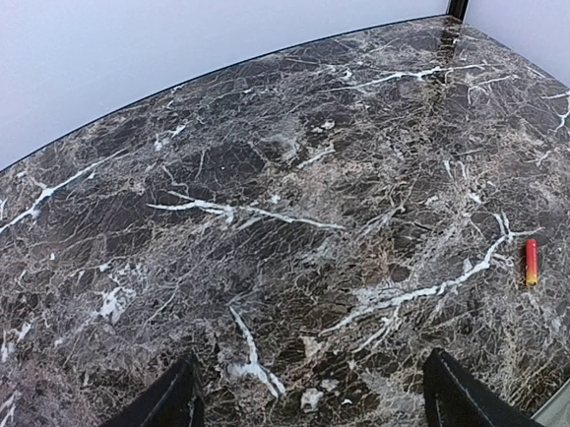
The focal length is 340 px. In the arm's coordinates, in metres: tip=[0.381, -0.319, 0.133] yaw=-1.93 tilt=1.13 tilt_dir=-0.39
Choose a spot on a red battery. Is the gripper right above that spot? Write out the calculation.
Red battery: at (530, 247)
Where the gripper would land: (305, 403)
Error right in the image ≈ 0.194 m
Error up in the image ≈ 0.103 m
Image right, in the arm's axes = (cos(yaw), sin(yaw)) = (cos(-1.93), sin(-1.93)) = (-0.352, -0.936)
Image up, in the arm's axes = (-sin(yaw), cos(yaw)) = (0.936, -0.352)
Move = error right × image right + error up × image up = 0.194 × (-0.352, -0.936) + 0.103 × (0.936, -0.352) = (0.028, -0.218) m
Goal = tip + move = (0.381, -0.319) + (0.028, -0.218) = (0.409, -0.537) m
Length of the move = √(0.028² + (-0.218)²) = 0.220 m
Lined up (within 0.02 m)? 0.220 ≥ 0.02, so no
